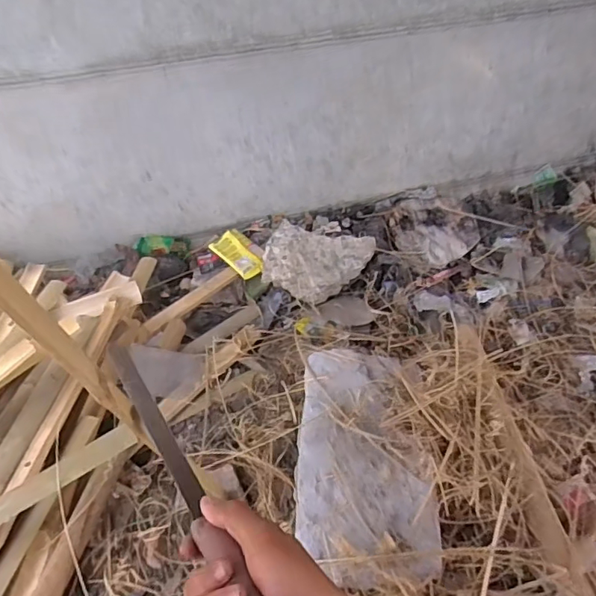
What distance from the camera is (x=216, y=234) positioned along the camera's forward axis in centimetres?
122.5

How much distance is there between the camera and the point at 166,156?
1.078 m

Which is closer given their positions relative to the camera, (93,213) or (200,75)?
(200,75)

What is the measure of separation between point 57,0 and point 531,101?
3.257 ft

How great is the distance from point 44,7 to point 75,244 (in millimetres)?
463

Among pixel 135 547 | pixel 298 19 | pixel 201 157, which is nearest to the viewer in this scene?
pixel 135 547

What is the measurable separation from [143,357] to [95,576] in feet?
1.087

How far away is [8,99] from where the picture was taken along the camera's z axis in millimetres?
931

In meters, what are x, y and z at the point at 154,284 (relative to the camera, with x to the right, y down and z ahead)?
(-0.306, -0.030, 1.136)

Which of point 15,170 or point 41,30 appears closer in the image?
point 41,30

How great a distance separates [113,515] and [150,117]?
709 millimetres

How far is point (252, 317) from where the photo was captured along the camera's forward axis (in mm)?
1101

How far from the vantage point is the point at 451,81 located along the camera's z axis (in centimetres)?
113.0

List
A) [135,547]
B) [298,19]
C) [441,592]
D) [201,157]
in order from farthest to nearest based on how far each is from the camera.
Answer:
[201,157], [298,19], [135,547], [441,592]

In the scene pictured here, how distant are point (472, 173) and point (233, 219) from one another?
60.2 cm

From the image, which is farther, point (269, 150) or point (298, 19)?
point (269, 150)

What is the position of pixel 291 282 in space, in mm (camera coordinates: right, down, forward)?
(-13, -31, 1072)

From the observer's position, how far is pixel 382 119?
114.6 centimetres

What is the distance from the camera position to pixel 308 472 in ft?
2.514

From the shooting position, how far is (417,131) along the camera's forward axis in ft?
3.914

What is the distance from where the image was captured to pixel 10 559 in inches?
27.25

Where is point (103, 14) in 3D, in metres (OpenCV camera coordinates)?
(-0.321, -0.468, 0.875)

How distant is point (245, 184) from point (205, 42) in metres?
0.304
